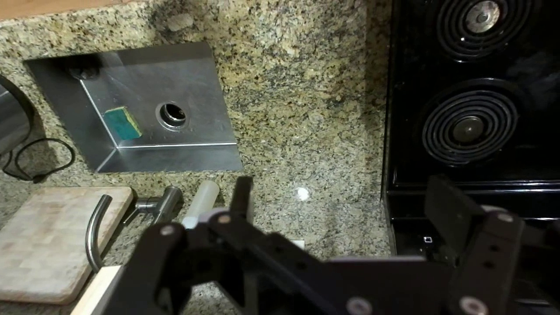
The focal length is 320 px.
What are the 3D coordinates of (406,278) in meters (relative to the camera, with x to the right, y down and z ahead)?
(0.035, 0.034, 0.089)

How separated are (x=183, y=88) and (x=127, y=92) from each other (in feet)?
0.681

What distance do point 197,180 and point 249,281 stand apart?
37.83 inches

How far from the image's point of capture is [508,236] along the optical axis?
0.343 feet

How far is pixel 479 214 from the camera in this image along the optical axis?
12.6cm

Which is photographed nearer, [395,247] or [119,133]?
[395,247]

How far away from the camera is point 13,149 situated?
40.84 inches

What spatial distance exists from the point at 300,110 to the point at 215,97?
0.331 m

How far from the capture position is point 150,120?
1.102 metres

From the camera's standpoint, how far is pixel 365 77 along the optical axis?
0.739m

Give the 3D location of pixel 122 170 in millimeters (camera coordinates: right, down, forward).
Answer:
(-534, 43, 1074)

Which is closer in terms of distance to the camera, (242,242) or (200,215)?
(242,242)

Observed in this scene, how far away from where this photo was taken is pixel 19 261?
936 mm

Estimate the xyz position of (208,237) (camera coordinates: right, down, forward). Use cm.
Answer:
(-2.6, 2.8, 11.1)

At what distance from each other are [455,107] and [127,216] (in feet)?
3.283

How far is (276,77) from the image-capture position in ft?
2.527

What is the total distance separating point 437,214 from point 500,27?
0.604 m

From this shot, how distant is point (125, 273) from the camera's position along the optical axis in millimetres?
88

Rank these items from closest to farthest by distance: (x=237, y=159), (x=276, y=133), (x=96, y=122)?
(x=276, y=133) → (x=237, y=159) → (x=96, y=122)

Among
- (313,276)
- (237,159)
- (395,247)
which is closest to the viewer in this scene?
(313,276)

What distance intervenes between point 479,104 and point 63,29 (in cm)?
97.0

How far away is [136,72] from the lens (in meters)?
1.009

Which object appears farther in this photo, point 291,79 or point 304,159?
point 304,159
